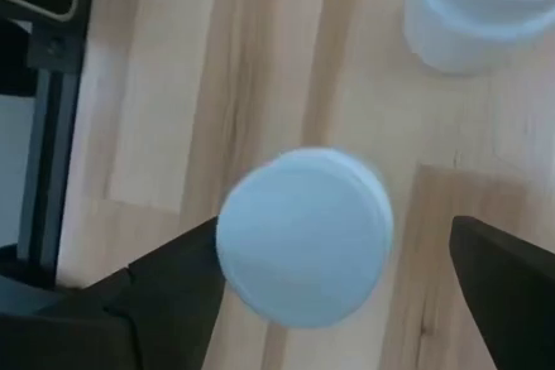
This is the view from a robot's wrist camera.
Operator: Specify the displacement of the fingertips to the round white cap seen at <305, 226>, resolved along the gripper's left-right, up-down and forward-back axes.
Robot: The fingertips need to go 1.0 centimeters to the left, 1.4 centimeters up and 2.2 centimeters back.
